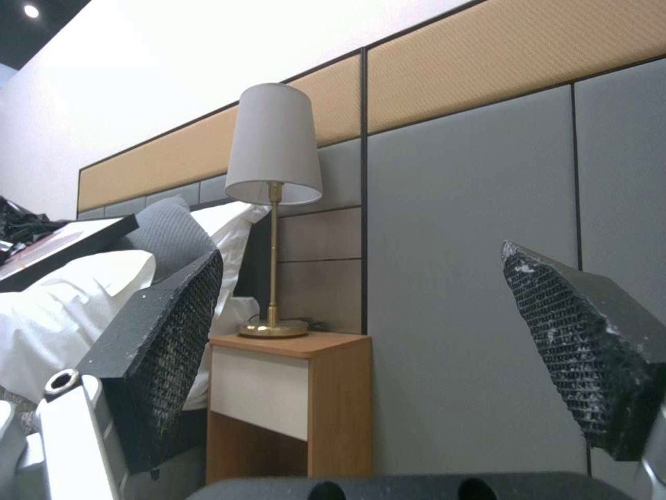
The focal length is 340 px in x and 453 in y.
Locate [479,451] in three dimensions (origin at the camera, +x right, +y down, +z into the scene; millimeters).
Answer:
(325, 333, 750)

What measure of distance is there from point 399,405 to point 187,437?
0.58 meters

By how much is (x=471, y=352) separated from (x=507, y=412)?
0.12 m

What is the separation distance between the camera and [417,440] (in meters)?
0.83

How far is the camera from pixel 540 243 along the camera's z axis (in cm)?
69.5

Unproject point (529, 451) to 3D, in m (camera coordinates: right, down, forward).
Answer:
(0.403, 0.308, 0.692)

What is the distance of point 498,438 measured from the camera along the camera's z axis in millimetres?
728

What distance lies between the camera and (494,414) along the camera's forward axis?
731 mm

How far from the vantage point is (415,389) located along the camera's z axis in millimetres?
833

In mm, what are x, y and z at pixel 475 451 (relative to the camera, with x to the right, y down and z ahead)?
(318, 337, 756)

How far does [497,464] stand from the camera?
0.73 metres

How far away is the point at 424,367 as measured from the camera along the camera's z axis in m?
0.82

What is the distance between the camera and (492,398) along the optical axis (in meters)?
0.73

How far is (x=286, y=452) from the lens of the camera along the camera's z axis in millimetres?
1027
